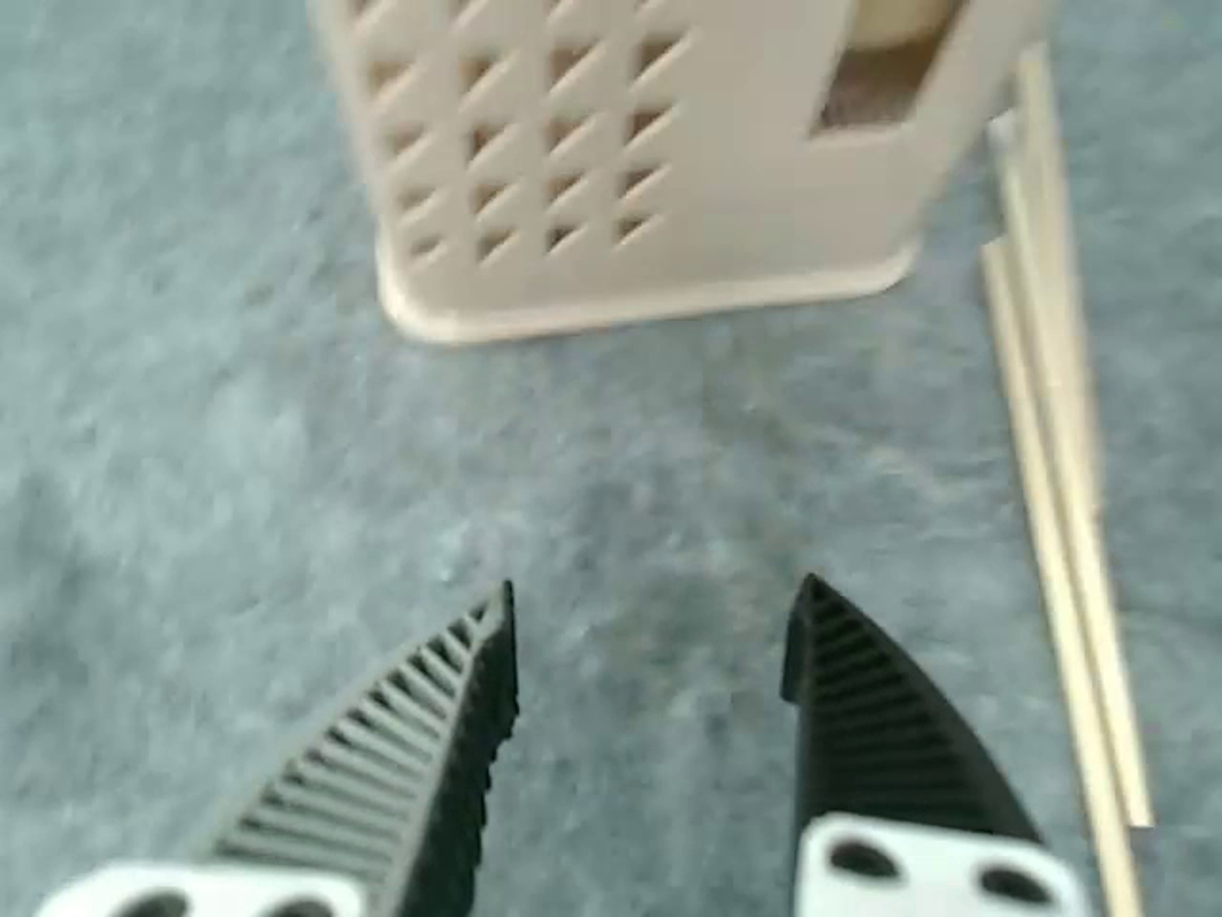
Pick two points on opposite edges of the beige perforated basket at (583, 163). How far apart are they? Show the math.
Real span: about 12.8 cm
Edges: (363, 170), (948, 170)
Apparent span = 948 - 363 = 585 px
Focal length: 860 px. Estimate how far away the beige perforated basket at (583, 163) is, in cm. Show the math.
Depth = focal length * real span / apparent span = 860 * 12.8 / 585 = 18.8 cm
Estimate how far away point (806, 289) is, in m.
0.226
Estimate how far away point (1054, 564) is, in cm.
19.6
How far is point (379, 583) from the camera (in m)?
0.194
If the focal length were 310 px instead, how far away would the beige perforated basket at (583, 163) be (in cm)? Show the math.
Depth = focal length * real span / apparent span = 310 * 12.8 / 585 = 6.8 cm
